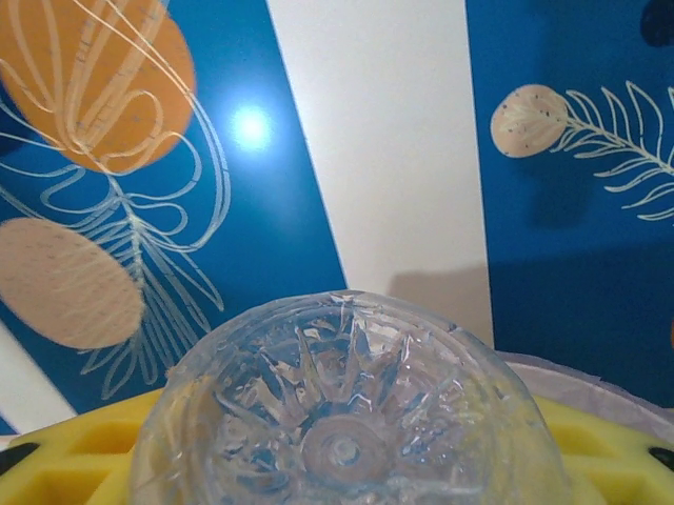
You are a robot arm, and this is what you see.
(1) distance from camera to the spot at pixel column 280, row 42?
A. 28.1 centimeters B. 16.6 centimeters
Solution: A
(2) Which is more close to camera, the spot at pixel column 83, row 355 or the spot at pixel column 142, row 215?
A. the spot at pixel column 142, row 215 B. the spot at pixel column 83, row 355
Solution: A
(3) Find the distance between the spot at pixel column 656, row 357 and the camera.
A. 37.1 centimeters B. 17.3 centimeters C. 79.4 centimeters
Solution: A
(4) At what distance from the camera does the spot at pixel column 570, row 159 appear?
A. 29.3 centimeters B. 18.5 centimeters
Solution: A
(5) Estimate how far from the lens the spot at pixel column 139, row 273 is.
A. 40.6 centimeters B. 126.4 centimeters C. 59.3 centimeters D. 86.6 centimeters
Solution: A
(6) Guess how far the spot at pixel column 231, row 17 is from the lens.
A. 13.6 centimeters B. 27.8 centimeters
Solution: B
(7) Estimate, in the real 3D scene, the distance from the spot at pixel column 656, row 357 to the spot at pixel column 139, row 273.
A. 49.1 centimeters B. 75.5 centimeters
Solution: A
